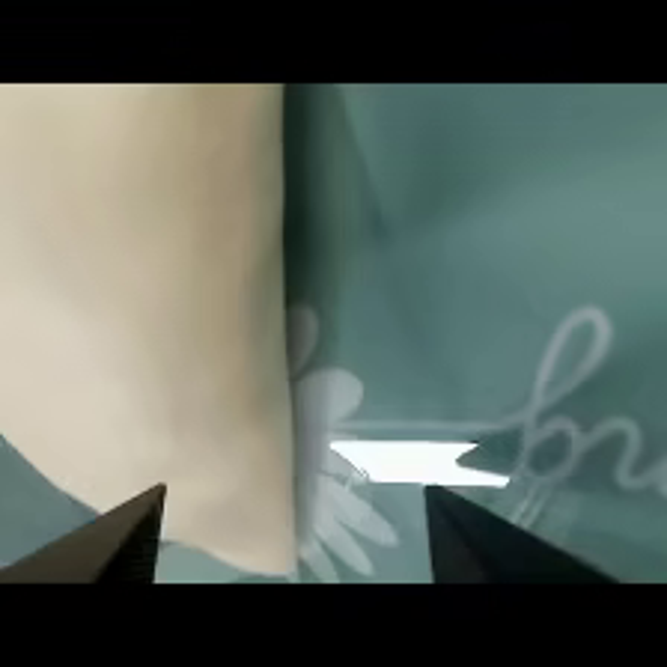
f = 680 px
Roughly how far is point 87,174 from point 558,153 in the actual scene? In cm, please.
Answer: 10.7
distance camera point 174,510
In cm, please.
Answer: 22.0
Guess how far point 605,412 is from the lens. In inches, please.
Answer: 5.8
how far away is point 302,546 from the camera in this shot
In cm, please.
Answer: 24.1
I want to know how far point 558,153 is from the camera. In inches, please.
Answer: 5.0
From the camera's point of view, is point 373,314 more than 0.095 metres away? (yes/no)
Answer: Yes
